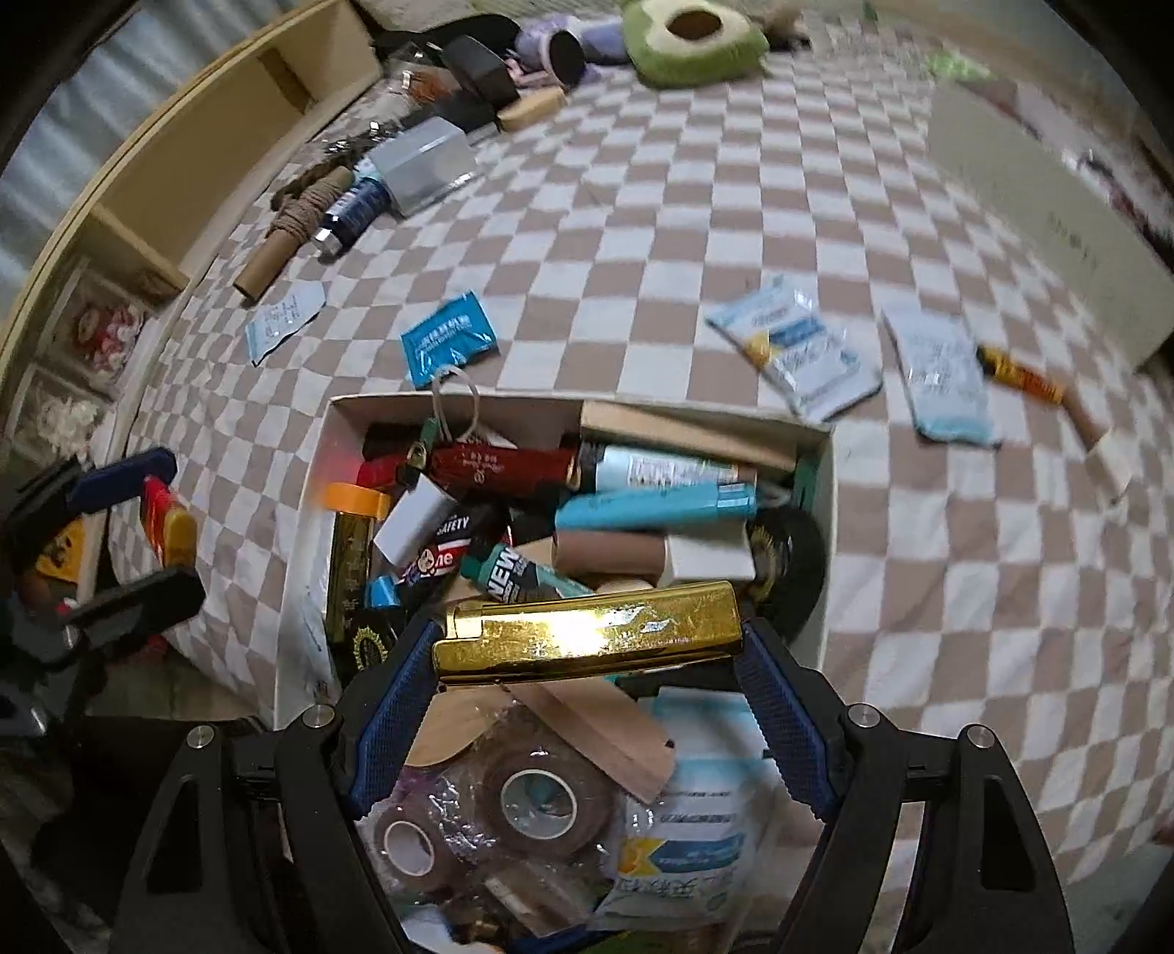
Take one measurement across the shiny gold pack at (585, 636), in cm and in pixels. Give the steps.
Real span ~ 1.9 cm
Endpoints: (583, 597), (589, 676)
Span in the image = sqrt((589 - 583)**2 + (676 - 597)**2) = 79 px
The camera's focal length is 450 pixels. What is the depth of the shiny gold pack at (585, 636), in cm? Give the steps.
Distance = focal length * real span / span in the image = 450 * 1.9 / 79 = 10.8 cm
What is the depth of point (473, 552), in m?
0.20
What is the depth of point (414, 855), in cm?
15.0
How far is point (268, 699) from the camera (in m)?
0.25
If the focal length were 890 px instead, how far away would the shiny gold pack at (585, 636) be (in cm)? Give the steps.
Distance = focal length * real span / span in the image = 890 * 1.9 / 79 = 21.4 cm
